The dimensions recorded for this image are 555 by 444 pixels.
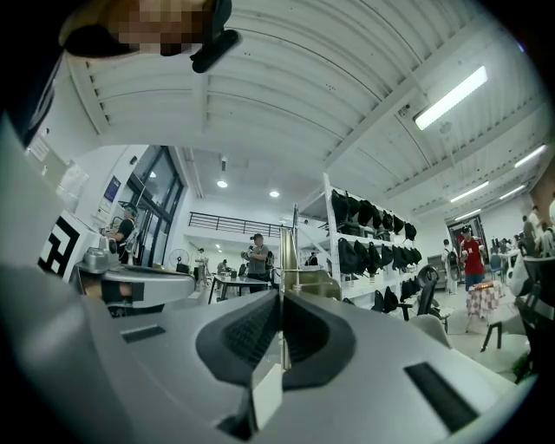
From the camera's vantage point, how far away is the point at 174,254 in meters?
4.502

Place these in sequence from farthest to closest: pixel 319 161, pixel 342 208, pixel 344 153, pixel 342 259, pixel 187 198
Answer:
pixel 187 198
pixel 319 161
pixel 344 153
pixel 342 208
pixel 342 259

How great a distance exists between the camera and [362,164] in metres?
2.059

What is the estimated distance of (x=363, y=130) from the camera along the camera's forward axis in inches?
51.60

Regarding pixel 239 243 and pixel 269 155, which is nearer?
pixel 269 155

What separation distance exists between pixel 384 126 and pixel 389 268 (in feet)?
6.238

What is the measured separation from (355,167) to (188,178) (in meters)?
6.850

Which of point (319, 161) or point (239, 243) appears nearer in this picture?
point (319, 161)

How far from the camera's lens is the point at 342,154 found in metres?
1.709

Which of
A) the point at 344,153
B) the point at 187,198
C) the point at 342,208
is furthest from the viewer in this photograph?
the point at 187,198

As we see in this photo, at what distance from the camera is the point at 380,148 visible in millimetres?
1665

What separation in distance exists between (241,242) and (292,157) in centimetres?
586.3

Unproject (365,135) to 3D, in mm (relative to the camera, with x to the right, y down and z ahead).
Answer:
(1141, -1161, 1345)

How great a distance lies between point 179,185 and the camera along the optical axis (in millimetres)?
5469

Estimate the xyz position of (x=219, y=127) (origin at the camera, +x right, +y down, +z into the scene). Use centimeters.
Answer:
(-83.7, -138.3, 152.8)

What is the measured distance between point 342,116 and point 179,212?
6.951 m

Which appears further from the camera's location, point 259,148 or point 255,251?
point 255,251

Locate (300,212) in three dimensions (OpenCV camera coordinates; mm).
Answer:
(269, -146, 1589)

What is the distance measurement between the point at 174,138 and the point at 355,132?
8.339 feet

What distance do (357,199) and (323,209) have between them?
42.0 cm

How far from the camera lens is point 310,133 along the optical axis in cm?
164.7

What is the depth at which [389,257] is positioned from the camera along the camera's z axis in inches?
42.19

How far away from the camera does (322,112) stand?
1.325 m
